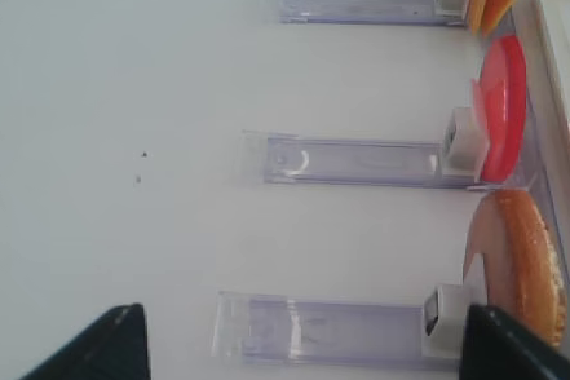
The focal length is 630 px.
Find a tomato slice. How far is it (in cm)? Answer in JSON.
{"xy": [503, 66], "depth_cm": 33.5}
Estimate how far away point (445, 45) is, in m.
0.461
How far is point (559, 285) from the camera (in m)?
0.243
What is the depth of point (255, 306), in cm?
33.9
